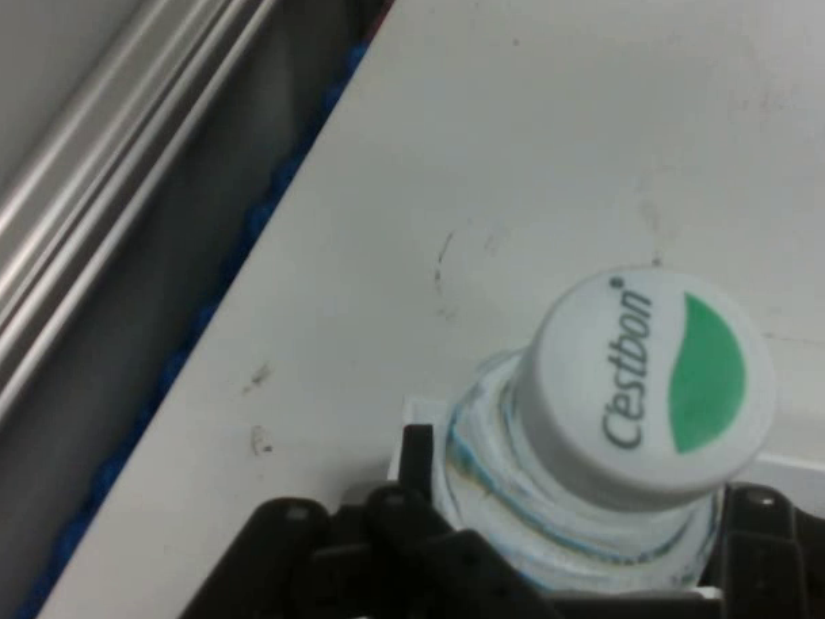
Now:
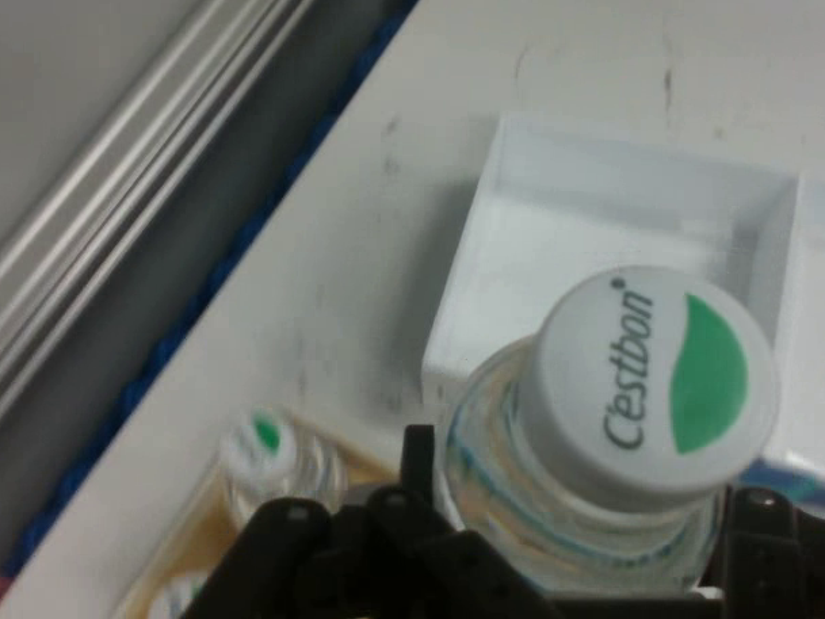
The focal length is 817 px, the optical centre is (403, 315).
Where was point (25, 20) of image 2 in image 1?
out of view
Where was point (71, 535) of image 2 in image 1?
out of view
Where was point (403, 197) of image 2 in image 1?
hidden
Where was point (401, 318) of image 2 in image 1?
out of view
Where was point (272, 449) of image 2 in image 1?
out of view
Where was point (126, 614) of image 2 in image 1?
out of view
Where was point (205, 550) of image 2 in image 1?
out of view
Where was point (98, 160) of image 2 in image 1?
out of view
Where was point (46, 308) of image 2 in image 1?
out of view
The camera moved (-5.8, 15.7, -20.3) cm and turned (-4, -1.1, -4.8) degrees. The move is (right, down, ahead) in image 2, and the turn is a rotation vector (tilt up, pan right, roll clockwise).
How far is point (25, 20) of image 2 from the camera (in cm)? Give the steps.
Match in image 1: out of view, so can't triangulate
Depth by eye ≈ 53.3 cm
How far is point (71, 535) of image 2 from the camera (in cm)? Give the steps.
Match in image 1: out of view, so can't triangulate
Depth by eye ≈ 52.7 cm
